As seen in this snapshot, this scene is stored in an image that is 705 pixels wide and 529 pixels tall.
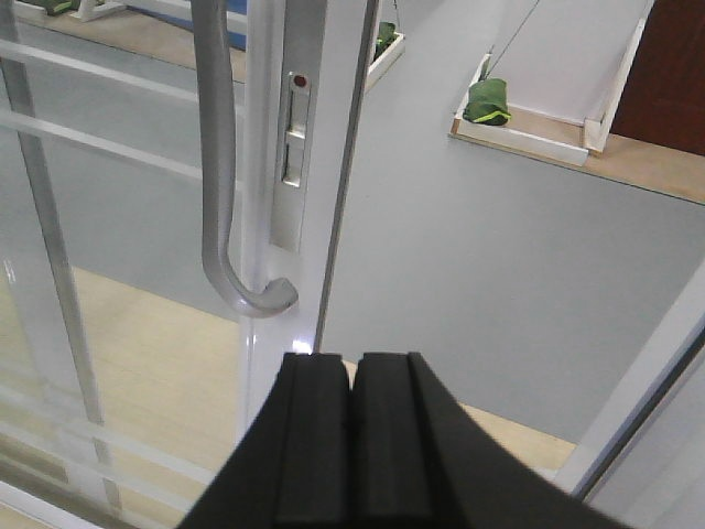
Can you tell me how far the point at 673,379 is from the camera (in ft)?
1.42

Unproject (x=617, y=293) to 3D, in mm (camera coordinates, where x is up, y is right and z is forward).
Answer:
(-155, 860, 1817)

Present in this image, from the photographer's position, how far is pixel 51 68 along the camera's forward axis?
17.57 inches

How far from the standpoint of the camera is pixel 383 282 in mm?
1683

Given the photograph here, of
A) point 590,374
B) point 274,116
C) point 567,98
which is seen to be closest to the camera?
point 274,116

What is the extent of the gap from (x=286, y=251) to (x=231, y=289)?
54 mm

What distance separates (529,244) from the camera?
6.474 ft

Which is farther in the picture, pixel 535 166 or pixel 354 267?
pixel 535 166

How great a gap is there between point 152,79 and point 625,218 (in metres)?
2.18

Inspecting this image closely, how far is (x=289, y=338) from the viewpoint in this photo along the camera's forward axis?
0.56m

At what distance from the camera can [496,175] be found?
2.36 meters

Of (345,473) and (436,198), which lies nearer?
(345,473)

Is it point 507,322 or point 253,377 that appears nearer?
point 253,377

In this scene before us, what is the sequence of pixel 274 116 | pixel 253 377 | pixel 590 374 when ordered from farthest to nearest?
pixel 590 374
pixel 253 377
pixel 274 116

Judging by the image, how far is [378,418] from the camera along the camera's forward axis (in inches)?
3.63

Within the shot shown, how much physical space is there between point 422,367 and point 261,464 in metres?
0.04

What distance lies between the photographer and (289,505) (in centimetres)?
7.3

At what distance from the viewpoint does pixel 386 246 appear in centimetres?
183.7

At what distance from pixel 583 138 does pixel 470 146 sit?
0.66 metres

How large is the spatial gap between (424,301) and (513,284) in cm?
33.3

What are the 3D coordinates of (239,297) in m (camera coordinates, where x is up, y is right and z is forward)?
(-0.041, -0.095, 0.446)

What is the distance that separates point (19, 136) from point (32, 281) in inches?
9.47

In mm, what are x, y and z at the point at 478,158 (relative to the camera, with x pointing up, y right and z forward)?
(400, 554, 2473)
